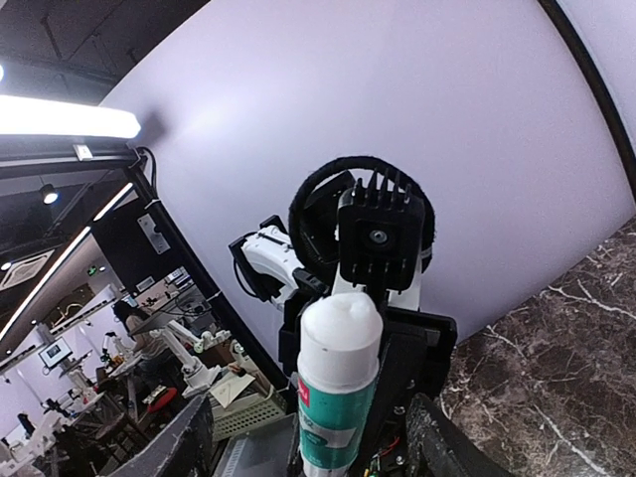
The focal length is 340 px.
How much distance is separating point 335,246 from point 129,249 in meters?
0.73

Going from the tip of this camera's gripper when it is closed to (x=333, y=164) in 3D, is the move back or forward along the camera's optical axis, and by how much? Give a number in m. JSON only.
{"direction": "forward", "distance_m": 0.063}

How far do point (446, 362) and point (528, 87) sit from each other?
2.201ft

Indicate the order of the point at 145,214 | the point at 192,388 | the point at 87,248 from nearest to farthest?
the point at 145,214
the point at 192,388
the point at 87,248

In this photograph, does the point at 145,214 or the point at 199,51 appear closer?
the point at 199,51

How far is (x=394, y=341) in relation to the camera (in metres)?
0.16

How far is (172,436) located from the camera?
6.8 cm

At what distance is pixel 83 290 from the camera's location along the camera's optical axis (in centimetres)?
460.9

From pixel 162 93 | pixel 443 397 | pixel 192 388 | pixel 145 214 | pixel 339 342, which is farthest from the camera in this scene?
pixel 192 388

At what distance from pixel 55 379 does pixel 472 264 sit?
3.58 meters

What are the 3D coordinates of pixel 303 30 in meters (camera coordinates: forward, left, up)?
(0.605, 0.011, 0.425)

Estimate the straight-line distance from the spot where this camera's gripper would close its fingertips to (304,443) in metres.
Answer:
0.03

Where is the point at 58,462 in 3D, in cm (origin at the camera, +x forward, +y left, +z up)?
(186.7, 208.1, -185.3)

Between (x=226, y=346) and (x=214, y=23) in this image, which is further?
(x=226, y=346)

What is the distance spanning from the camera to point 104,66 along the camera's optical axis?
2.59 m

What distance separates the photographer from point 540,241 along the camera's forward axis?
625 mm

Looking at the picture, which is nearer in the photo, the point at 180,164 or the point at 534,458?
the point at 534,458

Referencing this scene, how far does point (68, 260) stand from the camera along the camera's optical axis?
4.49m

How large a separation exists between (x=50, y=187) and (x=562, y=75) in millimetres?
4013

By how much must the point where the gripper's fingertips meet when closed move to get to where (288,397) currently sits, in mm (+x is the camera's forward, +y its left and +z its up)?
(687, 50, -340)

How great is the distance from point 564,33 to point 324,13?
0.55 metres

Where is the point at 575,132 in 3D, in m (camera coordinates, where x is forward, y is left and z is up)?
(0.569, -0.591, 0.236)

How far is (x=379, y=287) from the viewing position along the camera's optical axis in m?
0.16

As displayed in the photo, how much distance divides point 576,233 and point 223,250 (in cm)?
80.2

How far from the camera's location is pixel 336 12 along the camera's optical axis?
58.9cm

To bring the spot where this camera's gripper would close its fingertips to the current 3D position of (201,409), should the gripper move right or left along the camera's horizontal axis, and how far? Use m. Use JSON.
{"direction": "left", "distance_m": 0.030}

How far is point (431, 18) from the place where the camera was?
0.57 metres
